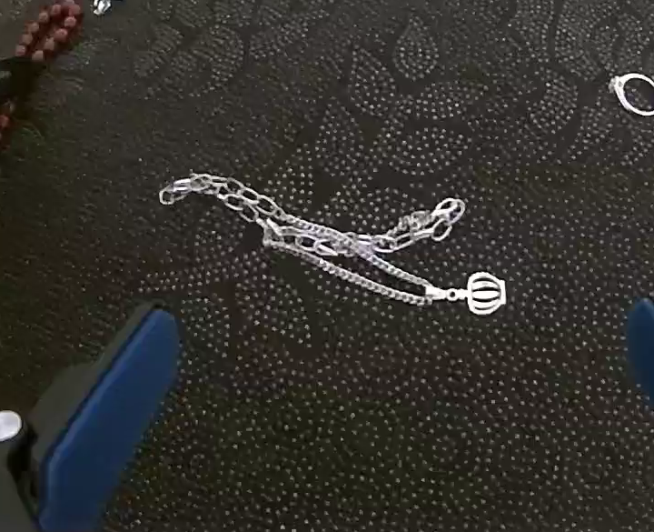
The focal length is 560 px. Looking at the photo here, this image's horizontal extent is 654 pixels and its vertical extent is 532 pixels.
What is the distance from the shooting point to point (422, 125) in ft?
0.619

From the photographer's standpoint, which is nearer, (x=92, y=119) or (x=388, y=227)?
(x=388, y=227)

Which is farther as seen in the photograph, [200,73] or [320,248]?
[200,73]

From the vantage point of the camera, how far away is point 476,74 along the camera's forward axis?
7.62 inches

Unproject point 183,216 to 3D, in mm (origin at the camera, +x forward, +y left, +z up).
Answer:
(192, 51, 16)

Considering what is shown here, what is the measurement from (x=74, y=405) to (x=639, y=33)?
232 mm

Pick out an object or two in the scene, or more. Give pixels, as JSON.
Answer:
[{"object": "silver chain", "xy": [331, 233]}]

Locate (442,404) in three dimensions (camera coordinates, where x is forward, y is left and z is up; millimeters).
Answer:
(161, -33, -42)

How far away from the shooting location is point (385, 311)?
172 millimetres

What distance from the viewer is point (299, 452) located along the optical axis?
0.534ft

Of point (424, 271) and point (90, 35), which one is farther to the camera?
point (90, 35)

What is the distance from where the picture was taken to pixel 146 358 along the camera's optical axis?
10.7 centimetres

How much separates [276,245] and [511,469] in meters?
0.101

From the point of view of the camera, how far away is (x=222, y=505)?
0.527ft

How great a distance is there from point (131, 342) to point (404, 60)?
149 mm

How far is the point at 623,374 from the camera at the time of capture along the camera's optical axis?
0.503ft

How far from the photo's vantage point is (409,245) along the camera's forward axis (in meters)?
0.177
